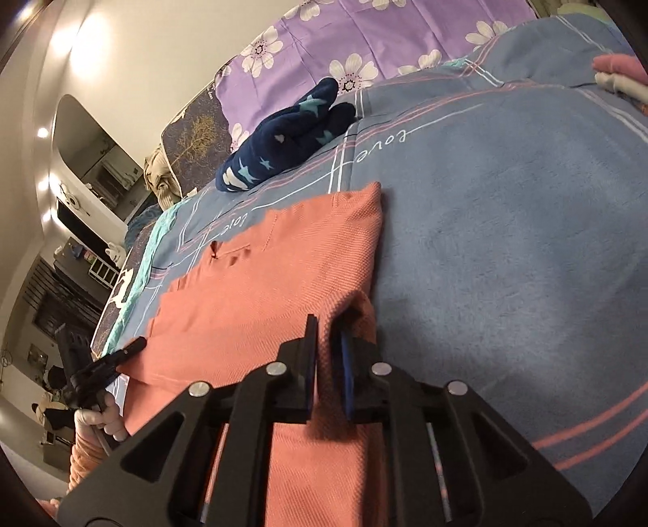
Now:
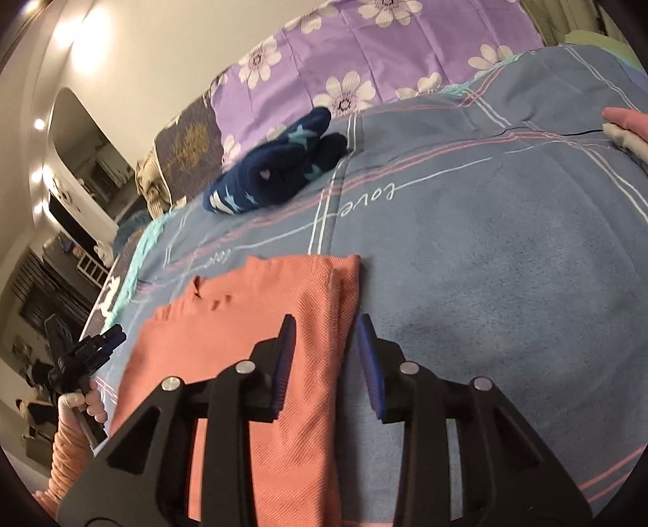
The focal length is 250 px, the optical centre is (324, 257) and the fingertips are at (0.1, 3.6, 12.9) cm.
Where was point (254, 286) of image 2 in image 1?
[274, 235]
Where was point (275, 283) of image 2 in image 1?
[296, 226]
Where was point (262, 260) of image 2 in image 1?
[282, 210]
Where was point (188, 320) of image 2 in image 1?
[206, 281]
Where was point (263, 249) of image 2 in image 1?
[281, 204]
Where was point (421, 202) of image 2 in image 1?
[432, 138]
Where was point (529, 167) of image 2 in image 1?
[529, 100]
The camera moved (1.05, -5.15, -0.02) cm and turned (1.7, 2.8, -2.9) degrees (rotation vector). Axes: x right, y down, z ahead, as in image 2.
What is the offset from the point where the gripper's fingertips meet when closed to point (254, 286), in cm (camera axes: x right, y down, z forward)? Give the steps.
Same point in image 1: (274, 235)
Lens distortion: small
Corrected for the turn = (274, 235) rotated by (-1.7, -2.8, 2.9) degrees = (262, 239)
Parallax in y = 239 - 286 = -47 px
Pixels from centre = 239 - 257 = -18 px
Depth = (focal length * move down - pixels from centre * move ahead) / parallax = (250 * (-5.15) - (-18) * (-0.02)) / (-47) = (-1287.5 - 0.36) / (-47) = -1287.86 / (-47) = 27.4 cm
Right of the camera ≈ -7.9 cm
Down from the camera ≈ 3.4 cm
From the fingertips = (right, down, depth) - fingertips = (-7.9, 3.4, 27.4) - (0.1, 3.6, 12.9) = (-8.0, -0.2, 14.5) cm
Between the fingers? no
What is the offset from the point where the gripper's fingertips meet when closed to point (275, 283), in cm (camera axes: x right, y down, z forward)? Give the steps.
Same point in image 1: (296, 226)
Lens distortion: small
Corrected for the turn = (296, 226) rotated by (-1.7, -2.8, 2.9) degrees = (285, 232)
Parallax in y = 232 - 283 = -51 px
Pixels from centre = 232 - 257 = -25 px
Depth = (focal length * move down - pixels from centre * move ahead) / parallax = (250 * (-5.15) - (-25) * (-0.02)) / (-51) = (-1287.5 - 0.5) / (-51) = -1288 / (-51) = 25.3 cm
Right of the camera = (x - centre x) * depth / focal length = (275 - 324) * 25.3 / 250 = -5.0 cm
Down from the camera = (y - centre y) * depth / focal length = (283 - 257) * 25.3 / 250 = 2.6 cm
From the fingertips = (right, down, depth) - fingertips = (-5.0, 2.6, 25.3) - (0.1, 3.6, 12.9) = (-5.1, -1.0, 12.4) cm
Between the fingers? no
